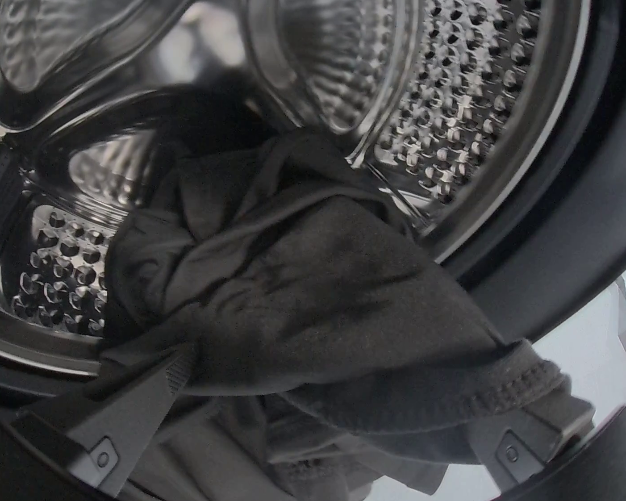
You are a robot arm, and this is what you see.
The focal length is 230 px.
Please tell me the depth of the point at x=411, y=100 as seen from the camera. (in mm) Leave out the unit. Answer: 251
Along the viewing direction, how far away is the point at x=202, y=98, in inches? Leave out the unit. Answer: 7.3
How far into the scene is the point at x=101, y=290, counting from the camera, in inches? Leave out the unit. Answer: 7.7
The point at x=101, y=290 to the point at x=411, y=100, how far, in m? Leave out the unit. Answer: 0.436
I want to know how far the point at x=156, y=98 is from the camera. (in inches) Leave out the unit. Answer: 6.4
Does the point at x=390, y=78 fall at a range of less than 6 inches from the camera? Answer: Nope.
